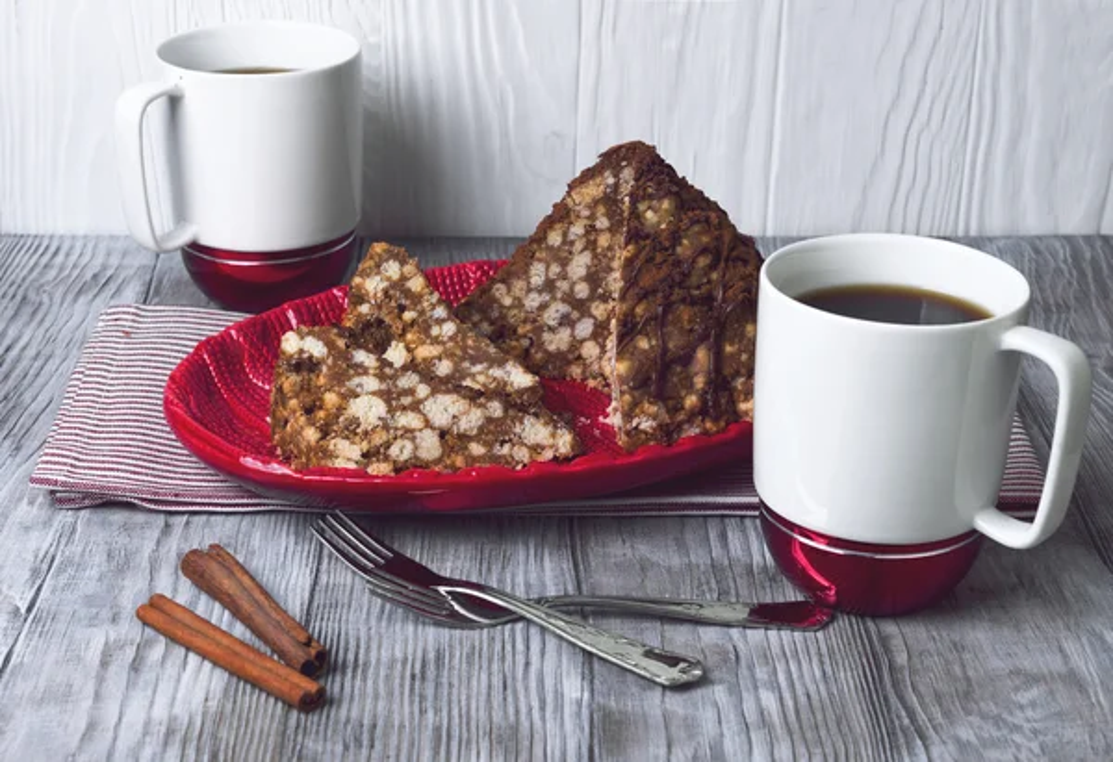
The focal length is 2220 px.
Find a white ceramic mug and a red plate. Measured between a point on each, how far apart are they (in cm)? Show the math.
White ceramic mug: at (898, 416), depth ≈ 68.2 cm
Red plate: at (253, 462), depth ≈ 74.7 cm
Difference in the image plane ≈ 20.8 cm
Depth difference = 74.7 - 68.2 = 6.5 cm
Total distance = sqrt(difference in the image plane^2 + depth difference^2) = sqrt(20.8^2 + 6.5^2) = 21.8 cm
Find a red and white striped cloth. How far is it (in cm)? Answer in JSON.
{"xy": [166, 477], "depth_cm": 79.0}
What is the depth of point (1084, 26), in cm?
99.3
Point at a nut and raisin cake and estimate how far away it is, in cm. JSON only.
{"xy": [405, 388], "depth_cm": 77.5}
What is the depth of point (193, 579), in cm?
74.0
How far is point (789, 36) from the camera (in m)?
0.99
